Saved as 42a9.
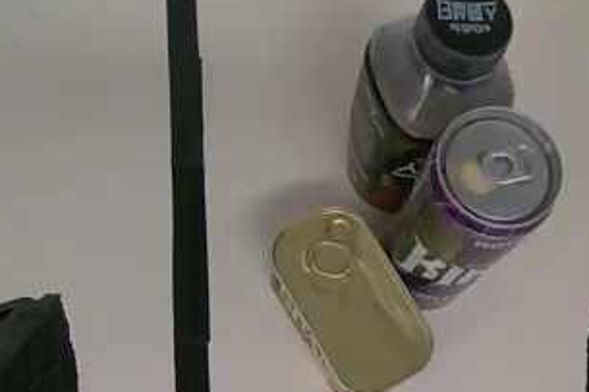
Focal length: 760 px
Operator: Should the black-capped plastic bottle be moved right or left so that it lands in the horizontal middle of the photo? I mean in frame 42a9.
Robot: Left
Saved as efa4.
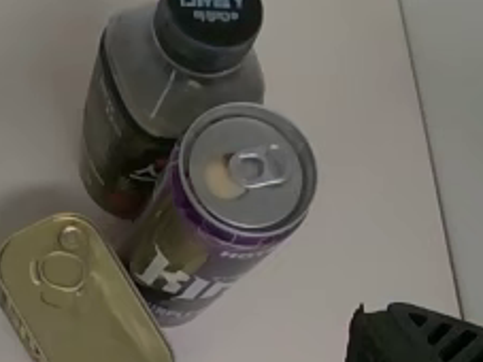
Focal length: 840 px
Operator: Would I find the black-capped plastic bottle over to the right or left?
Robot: Left
